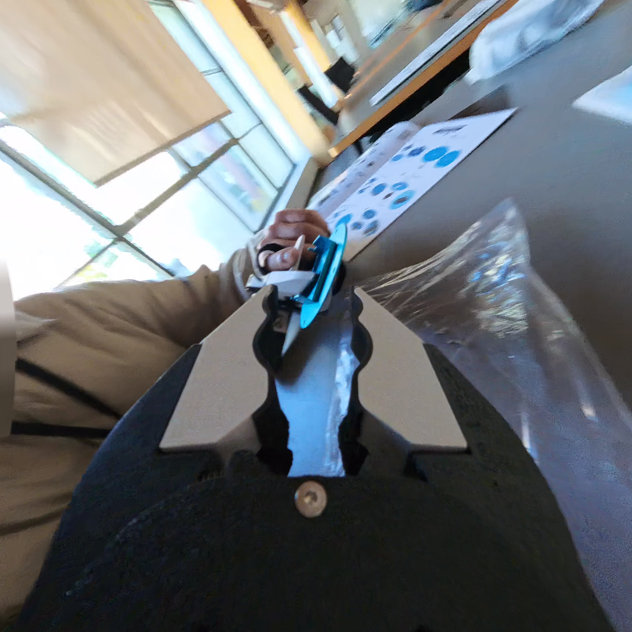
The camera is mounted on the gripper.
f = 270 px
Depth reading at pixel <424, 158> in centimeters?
43
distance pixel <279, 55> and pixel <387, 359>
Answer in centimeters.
665
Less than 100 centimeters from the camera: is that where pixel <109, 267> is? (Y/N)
N
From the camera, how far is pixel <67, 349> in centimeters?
33
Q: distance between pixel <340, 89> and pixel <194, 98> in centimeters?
156
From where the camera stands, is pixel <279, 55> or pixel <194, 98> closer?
pixel <194, 98>
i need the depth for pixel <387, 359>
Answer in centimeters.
9
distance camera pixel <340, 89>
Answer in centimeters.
243
